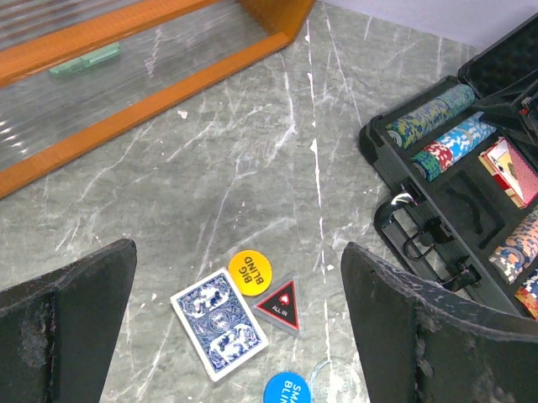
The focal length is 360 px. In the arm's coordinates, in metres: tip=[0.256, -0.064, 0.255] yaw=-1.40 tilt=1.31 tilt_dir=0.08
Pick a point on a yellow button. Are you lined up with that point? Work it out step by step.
Yellow button: at (250, 269)
Where the gripper would land, going straight down: (169, 312)
Gap right in the picture ≈ 0.083 m
Gap up in the picture ≈ 0.049 m
Picture right, in the arm's axes = (cos(yaw), sin(yaw)) = (cos(-1.40), sin(-1.40)) = (0.170, -0.985)
Picture up, in the arm's axes = (-sin(yaw), cos(yaw)) = (0.985, 0.170)
Move = gap right × picture right + gap up × picture up = 0.083 × (0.170, -0.985) + 0.049 × (0.985, 0.170) = (0.062, -0.073) m
New position = tip + move = (0.256, -0.064) + (0.062, -0.073) = (0.318, -0.137) m
Distance to move = √(0.062² + (-0.073)²) = 0.096 m
Lined up (within 0.02 m)? 0.096 ≥ 0.02, so no
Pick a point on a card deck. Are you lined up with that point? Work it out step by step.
Card deck: at (221, 325)
Where the gripper would land, going straight down: (169, 312)
Gap right in the picture ≈ 0.050 m
Gap up in the picture ≈ -0.013 m
Picture right, in the arm's axes = (cos(yaw), sin(yaw)) = (cos(-1.40), sin(-1.40)) = (0.170, -0.985)
Picture up, in the arm's axes = (-sin(yaw), cos(yaw)) = (0.985, 0.170)
Move = gap right × picture right + gap up × picture up = 0.050 × (0.170, -0.985) + (-0.013) × (0.985, 0.170) = (-0.004, -0.051) m
New position = tip + move = (0.256, -0.064) + (-0.004, -0.051) = (0.252, -0.115) m
Distance to move = √((-0.004)² + (-0.051)²) = 0.051 m
Lined up (within 0.02 m)? 0.051 ≥ 0.02, so no
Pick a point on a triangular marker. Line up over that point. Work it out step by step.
Triangular marker: at (275, 306)
Where the gripper would land, going straight down: (169, 312)
Gap right in the picture ≈ 0.111 m
Gap up in the picture ≈ 0.009 m
Picture right, in the arm's axes = (cos(yaw), sin(yaw)) = (cos(-1.40), sin(-1.40)) = (0.170, -0.985)
Picture up, in the arm's axes = (-sin(yaw), cos(yaw)) = (0.985, 0.170)
Move = gap right × picture right + gap up × picture up = 0.111 × (0.170, -0.985) + 0.009 × (0.985, 0.170) = (0.028, -0.108) m
New position = tip + move = (0.256, -0.064) + (0.028, -0.108) = (0.284, -0.172) m
Distance to move = √(0.028² + (-0.108)²) = 0.112 m
Lined up to begin with (within 0.02 m)? 0.112 ≥ 0.02, so no
